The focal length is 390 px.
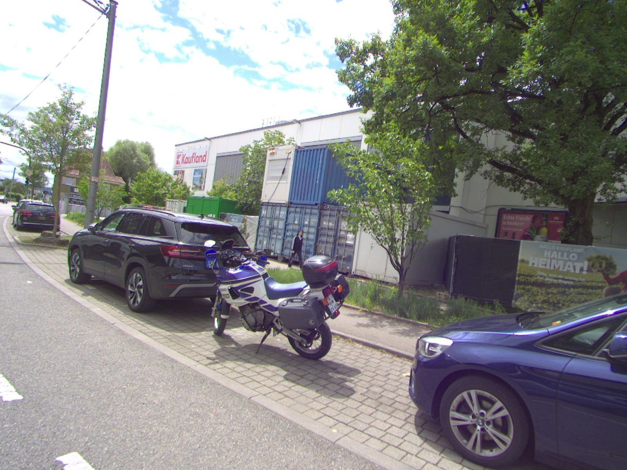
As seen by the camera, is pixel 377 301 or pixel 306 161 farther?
pixel 306 161

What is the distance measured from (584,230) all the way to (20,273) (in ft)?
56.2

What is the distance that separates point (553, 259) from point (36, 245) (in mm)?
16474

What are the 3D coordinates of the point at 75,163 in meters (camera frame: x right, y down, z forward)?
(-9.61, -2.77, 16.32)

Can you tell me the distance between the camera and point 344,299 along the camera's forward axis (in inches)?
189

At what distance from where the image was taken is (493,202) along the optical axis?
23.5 meters

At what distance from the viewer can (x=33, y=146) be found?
49.8ft

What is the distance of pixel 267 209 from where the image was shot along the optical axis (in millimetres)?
20440

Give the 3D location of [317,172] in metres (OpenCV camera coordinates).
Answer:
(0.19, -2.70, 17.62)

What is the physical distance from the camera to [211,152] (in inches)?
1865

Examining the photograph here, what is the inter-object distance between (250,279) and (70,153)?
15.0 meters

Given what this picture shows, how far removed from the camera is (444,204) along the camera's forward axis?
2281 cm

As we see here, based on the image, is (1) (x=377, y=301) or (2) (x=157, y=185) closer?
(1) (x=377, y=301)

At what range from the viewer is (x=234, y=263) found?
16.9 feet

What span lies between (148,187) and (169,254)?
135ft

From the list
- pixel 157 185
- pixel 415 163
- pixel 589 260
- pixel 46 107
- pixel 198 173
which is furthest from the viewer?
pixel 198 173

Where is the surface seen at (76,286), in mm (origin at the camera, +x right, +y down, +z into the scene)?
(-4739, 1009, 7995)

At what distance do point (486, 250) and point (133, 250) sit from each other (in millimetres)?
8983

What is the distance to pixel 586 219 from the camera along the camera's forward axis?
1362cm

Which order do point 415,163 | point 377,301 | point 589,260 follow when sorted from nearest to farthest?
point 415,163
point 377,301
point 589,260

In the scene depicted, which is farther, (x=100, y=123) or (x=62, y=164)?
(x=62, y=164)

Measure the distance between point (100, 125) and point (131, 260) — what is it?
1046 centimetres

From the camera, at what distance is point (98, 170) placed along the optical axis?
14.7 m
